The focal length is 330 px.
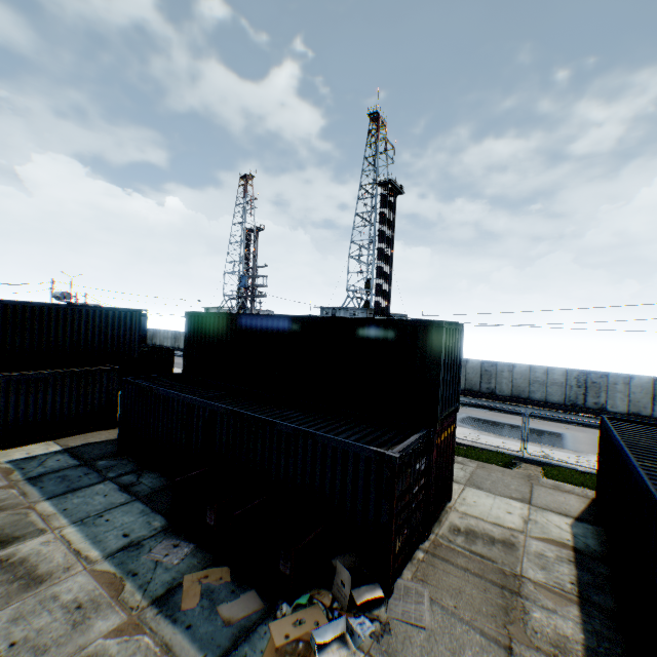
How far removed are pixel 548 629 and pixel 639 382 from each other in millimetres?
24577

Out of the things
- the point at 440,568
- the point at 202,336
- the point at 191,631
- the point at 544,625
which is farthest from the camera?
the point at 202,336

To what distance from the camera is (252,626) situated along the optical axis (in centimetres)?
611

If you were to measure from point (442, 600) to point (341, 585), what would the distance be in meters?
2.25

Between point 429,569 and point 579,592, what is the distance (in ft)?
10.7

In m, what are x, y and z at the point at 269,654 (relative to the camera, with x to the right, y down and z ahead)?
(-1.01, 5.58, 5.62)

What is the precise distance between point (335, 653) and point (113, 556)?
552 cm

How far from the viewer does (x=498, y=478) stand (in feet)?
42.7

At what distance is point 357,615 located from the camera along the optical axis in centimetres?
648

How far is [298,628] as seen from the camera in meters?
6.12

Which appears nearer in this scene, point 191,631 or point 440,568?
point 191,631

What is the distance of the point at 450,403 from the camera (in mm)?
10180

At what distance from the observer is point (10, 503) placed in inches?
376

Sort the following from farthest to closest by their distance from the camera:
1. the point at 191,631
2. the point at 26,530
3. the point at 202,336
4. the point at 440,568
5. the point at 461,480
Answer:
the point at 202,336 → the point at 461,480 → the point at 26,530 → the point at 440,568 → the point at 191,631

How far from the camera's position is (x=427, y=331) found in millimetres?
9352

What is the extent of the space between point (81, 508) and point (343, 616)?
8.15 metres

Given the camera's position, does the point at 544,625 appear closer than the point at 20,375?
Yes

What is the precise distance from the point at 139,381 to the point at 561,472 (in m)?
18.4

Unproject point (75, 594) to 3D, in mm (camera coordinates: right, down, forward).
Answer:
(-5073, 5341, 6586)

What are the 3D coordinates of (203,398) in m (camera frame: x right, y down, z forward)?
(-4.33, 2.44, 11.40)

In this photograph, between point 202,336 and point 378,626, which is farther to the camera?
point 202,336

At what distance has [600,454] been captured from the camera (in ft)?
38.4

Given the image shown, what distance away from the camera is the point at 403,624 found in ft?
20.8
